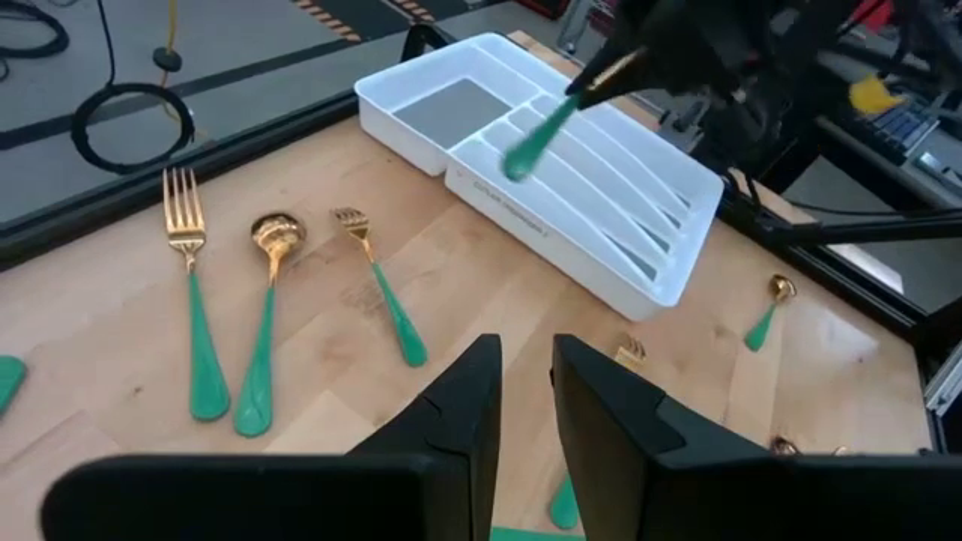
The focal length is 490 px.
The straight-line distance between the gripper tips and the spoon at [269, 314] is 29.7 centimetres.
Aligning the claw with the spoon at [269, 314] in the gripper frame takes 16.8 centimetres left and 9.3 centimetres down.
